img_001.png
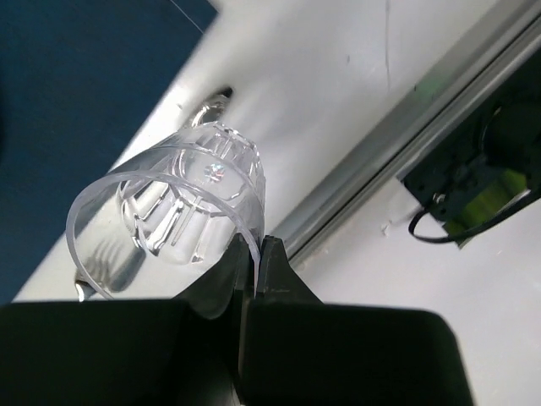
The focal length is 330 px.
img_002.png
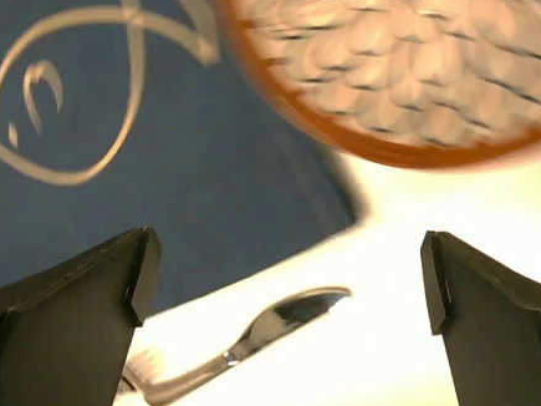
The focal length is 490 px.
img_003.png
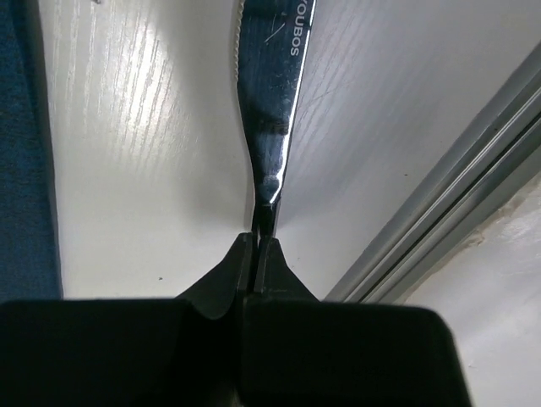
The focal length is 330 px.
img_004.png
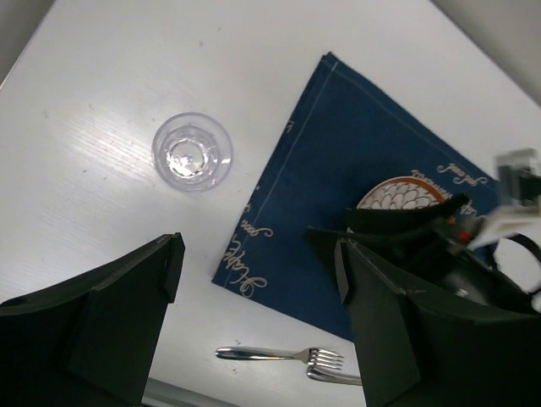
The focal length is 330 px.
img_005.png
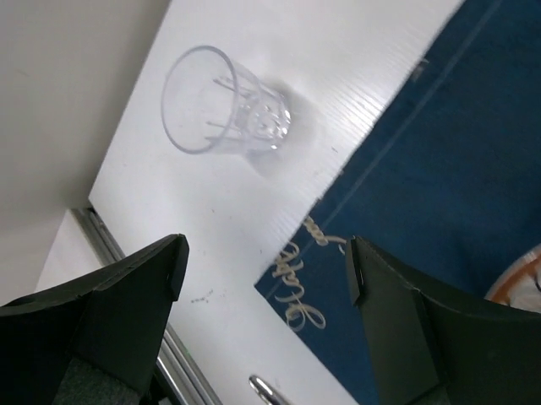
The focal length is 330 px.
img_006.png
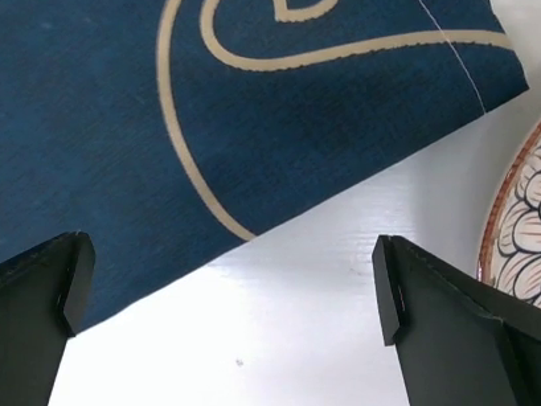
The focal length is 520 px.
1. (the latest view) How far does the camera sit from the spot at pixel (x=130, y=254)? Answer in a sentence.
The spot at pixel (x=130, y=254) is at a depth of 23 cm.
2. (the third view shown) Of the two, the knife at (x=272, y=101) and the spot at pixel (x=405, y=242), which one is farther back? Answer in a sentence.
For the knife at (x=272, y=101) versus the spot at pixel (x=405, y=242), the deeper object is the spot at pixel (x=405, y=242).
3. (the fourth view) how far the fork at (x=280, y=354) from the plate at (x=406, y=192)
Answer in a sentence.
The distance from the fork at (x=280, y=354) to the plate at (x=406, y=192) is 31 cm.
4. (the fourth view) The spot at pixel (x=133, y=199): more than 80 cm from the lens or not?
no
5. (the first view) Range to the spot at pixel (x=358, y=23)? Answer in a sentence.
The spot at pixel (x=358, y=23) sits 26 cm from the camera.
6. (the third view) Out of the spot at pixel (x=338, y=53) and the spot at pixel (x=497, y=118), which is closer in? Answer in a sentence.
Between the spot at pixel (x=338, y=53) and the spot at pixel (x=497, y=118), the one that comes first in depth is the spot at pixel (x=338, y=53).
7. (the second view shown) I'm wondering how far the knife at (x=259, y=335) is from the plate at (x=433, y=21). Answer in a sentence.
The vector from the plate at (x=433, y=21) to the knife at (x=259, y=335) has a length of 23 cm.
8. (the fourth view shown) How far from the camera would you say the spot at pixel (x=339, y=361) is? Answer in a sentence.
In camera coordinates, the spot at pixel (x=339, y=361) has a depth of 52 cm.
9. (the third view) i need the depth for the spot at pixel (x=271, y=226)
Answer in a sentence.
Relative to the camera, the spot at pixel (x=271, y=226) sits at a depth of 15 cm.
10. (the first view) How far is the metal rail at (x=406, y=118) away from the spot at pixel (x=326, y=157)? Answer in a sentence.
The direct distance between the metal rail at (x=406, y=118) and the spot at pixel (x=326, y=157) works out to 8 cm.
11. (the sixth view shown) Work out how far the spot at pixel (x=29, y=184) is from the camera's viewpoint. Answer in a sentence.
Measured from the camera, the spot at pixel (x=29, y=184) is 22 cm away.
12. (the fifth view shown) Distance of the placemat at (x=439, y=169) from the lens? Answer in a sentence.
Relative to the camera, the placemat at (x=439, y=169) sits at a depth of 24 cm.
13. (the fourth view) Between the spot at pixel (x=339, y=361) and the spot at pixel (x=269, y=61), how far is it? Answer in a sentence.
The spot at pixel (x=269, y=61) and the spot at pixel (x=339, y=361) sit about 46 cm from each other.
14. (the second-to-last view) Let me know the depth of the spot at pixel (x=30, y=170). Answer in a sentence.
In camera coordinates, the spot at pixel (x=30, y=170) has a depth of 45 cm.
